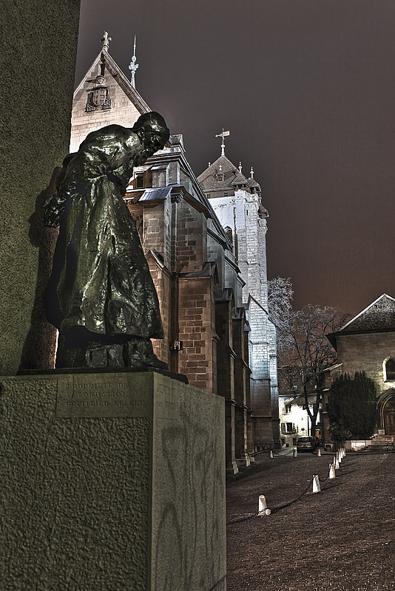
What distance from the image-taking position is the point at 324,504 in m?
10.6

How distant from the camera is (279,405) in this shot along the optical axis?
56.3 meters

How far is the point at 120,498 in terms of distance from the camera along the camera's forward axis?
2.40 metres

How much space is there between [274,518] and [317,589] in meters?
3.93

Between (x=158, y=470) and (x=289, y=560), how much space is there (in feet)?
15.7

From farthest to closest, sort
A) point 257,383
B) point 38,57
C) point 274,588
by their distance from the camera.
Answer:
1. point 257,383
2. point 274,588
3. point 38,57

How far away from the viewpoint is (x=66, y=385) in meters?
2.59

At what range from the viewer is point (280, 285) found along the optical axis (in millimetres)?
49500

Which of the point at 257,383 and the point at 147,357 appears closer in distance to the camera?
the point at 147,357

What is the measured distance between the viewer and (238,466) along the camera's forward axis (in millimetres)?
21641

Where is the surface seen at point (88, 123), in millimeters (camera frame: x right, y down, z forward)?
(-4709, -7455, 22281)

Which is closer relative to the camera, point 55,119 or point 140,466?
point 140,466

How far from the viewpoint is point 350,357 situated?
127 feet

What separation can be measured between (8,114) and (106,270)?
4.09 ft

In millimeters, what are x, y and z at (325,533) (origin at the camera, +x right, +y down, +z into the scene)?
(1948, 3621, 7836)

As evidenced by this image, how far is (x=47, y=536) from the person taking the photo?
8.01 feet

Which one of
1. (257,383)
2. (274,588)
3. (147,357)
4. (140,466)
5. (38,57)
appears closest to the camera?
(140,466)

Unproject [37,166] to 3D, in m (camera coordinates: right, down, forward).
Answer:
(-1.10, -0.88, 3.54)

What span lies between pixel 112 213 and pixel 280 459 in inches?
1004

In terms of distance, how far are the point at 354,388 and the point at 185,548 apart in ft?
116

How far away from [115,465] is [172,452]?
1.03 ft

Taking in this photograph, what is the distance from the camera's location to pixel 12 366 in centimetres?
314

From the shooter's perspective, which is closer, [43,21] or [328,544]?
[43,21]
